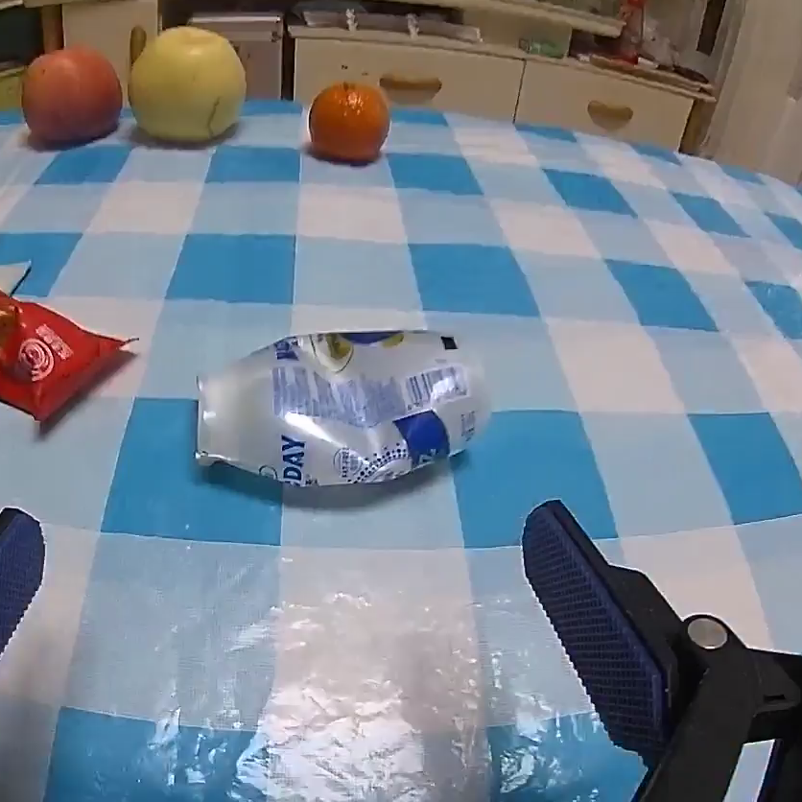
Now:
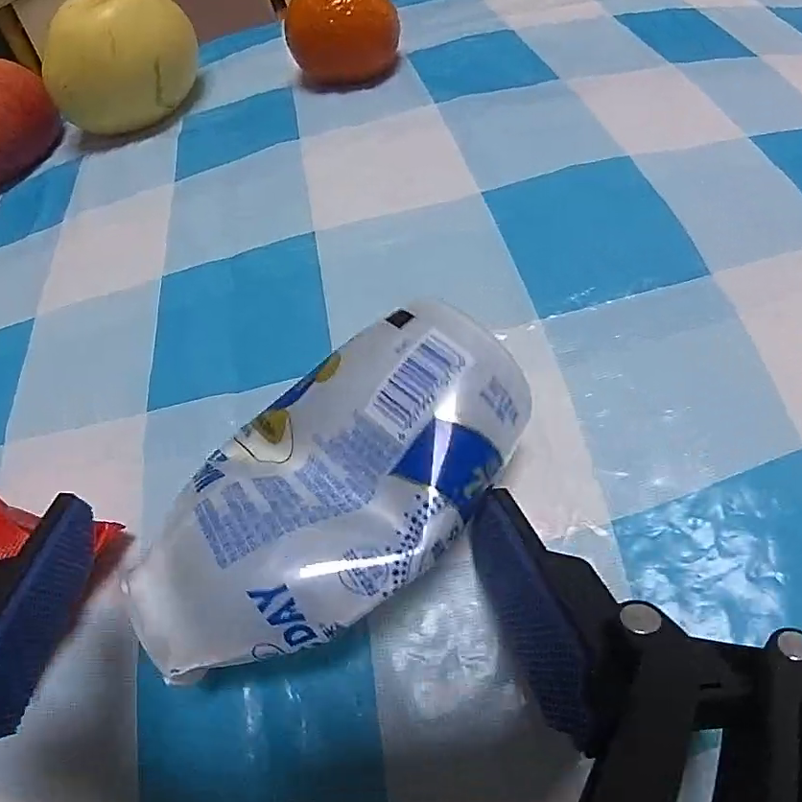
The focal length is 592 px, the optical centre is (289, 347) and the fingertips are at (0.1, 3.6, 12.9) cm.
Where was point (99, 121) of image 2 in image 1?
[158, 126]
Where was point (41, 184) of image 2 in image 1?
[96, 154]
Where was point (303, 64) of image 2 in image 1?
[314, 137]
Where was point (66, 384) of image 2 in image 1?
[102, 273]
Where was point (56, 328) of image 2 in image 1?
[99, 242]
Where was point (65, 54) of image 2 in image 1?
[155, 70]
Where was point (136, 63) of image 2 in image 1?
[204, 97]
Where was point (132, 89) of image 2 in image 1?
[193, 113]
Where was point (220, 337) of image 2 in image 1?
[223, 274]
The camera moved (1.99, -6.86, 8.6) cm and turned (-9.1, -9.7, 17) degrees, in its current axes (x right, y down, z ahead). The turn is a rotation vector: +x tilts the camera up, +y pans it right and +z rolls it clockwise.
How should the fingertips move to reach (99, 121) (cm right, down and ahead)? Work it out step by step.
In image 1: (158, 126)
Lens distortion: large, but it mostly cancels out here
With the camera's turn undone = (158, 126) rotated by (9.1, 9.7, -17) degrees = (179, 58)
Shift in x = 179 - 99 = 80 px
Pixels from centre = 179 - 289 = -110 px
Depth = (focal length × move right - pixels from centre × move ahead) / shift = (592 × 1.99 - (-110) × 8.6) / 80 = (1178.08 - (-946)) / 80 = 2124.08 / 80 = 26.6 cm
Right of the camera ≈ -9.4 cm
Down from the camera ≈ -11.1 cm
Offset = (right, down, depth) - fingertips = (-9.4, -11.1, 26.6) - (0.1, 3.6, 12.9) = (-9.5, -14.7, 13.7) cm
Between the fingers? no
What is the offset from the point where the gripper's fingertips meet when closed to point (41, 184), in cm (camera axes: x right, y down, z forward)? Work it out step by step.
In image 1: (96, 154)
Lens distortion: large, but it mostly cancels out here
With the camera's turn undone = (96, 154) rotated by (9.1, 9.7, -17) degrees = (132, 110)
Shift in x = 132 - 41 = 91 px
Pixels from centre = 132 - 289 = -157 px
Depth = (focal length × move right - pixels from centre × move ahead) / shift = (592 × 1.99 - (-157) × 8.6) / 91 = (1178.08 - (-1350.2)) / 91 = 2528.28 / 91 = 27.8 cm
Right of the camera ≈ -12.8 cm
Down from the camera ≈ -8.4 cm
Offset = (right, down, depth) - fingertips = (-12.8, -8.4, 27.8) - (0.1, 3.6, 12.9) = (-12.9, -12.0, 14.9) cm
Between the fingers? no
